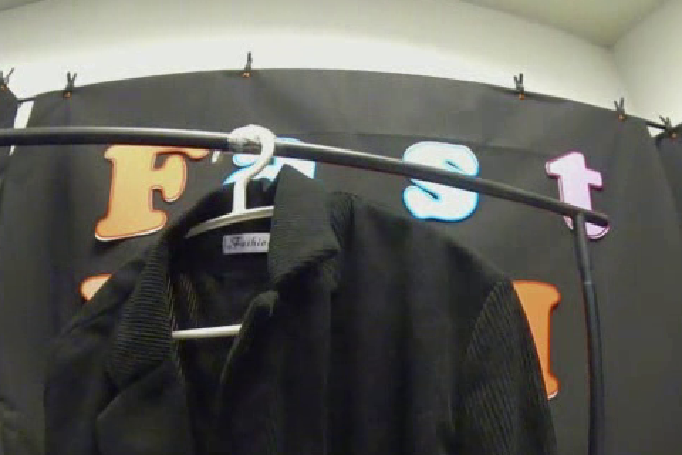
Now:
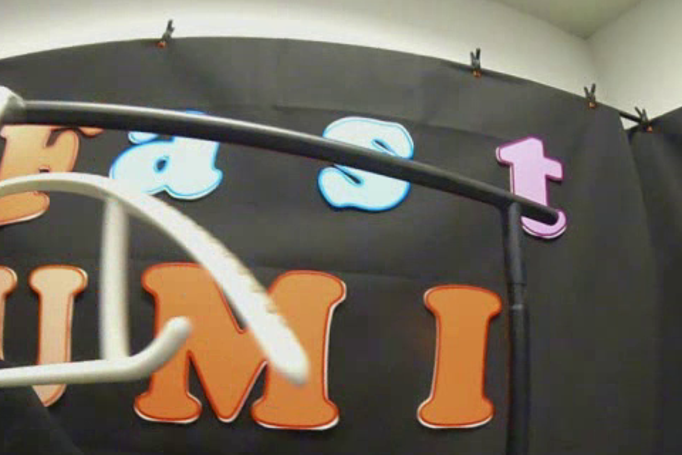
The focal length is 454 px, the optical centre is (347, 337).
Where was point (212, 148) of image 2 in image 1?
[311, 168]
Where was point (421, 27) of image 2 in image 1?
[461, 49]
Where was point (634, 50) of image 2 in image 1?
[653, 58]
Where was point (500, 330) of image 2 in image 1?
[571, 321]
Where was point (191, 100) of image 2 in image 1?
[283, 127]
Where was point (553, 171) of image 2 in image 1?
[594, 180]
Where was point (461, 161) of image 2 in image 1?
[519, 176]
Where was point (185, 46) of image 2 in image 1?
[266, 77]
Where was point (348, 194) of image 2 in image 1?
[430, 207]
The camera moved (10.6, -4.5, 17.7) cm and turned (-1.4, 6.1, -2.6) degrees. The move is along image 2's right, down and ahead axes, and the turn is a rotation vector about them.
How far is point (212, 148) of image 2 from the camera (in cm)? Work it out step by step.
Same point in image 1: (311, 168)
Lens distortion: too large to triangulate
Estimated depth ≈ 86.9 cm
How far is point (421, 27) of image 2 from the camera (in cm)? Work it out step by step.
Same point in image 1: (461, 49)
Lens distortion: too large to triangulate
Estimated depth ≈ 142.7 cm
